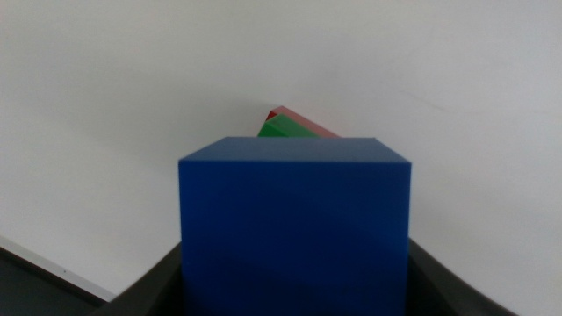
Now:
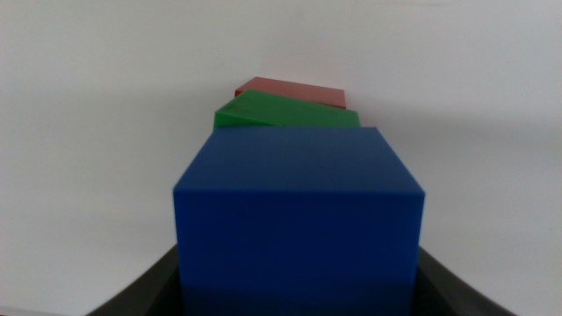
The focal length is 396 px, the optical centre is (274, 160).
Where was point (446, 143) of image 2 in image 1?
hidden
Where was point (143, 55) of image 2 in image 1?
[198, 55]
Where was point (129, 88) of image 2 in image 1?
[175, 75]
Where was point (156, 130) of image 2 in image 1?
[181, 117]
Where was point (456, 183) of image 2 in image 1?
hidden
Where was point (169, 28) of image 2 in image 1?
[229, 43]
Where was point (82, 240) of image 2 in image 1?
[72, 182]
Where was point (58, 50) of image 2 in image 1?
[130, 20]
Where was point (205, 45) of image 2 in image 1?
[252, 68]
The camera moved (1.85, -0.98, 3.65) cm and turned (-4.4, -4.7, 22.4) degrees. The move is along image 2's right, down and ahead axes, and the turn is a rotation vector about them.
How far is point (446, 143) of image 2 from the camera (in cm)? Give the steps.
Same point in image 1: hidden, so can't triangulate
Depth by eye ≈ 22.8 cm
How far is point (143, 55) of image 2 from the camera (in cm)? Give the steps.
Same point in image 1: (198, 55)
Lens distortion: small
Without the rotation = (198, 55) rotated by (4.4, 4.7, -22.4) degrees = (189, 56)
Shift in x = 189 − 143 = 46 px
Pixels from centre = 189 − 274 = -85 px
Depth = (focal length × move right − pixels from centre × move ahead) ÷ shift = (396 × 1.85 − (-85) × 3.65) ÷ 46 = (732.6 − (-310.25)) ÷ 46 = 1042.85 ÷ 46 = 22.7 cm
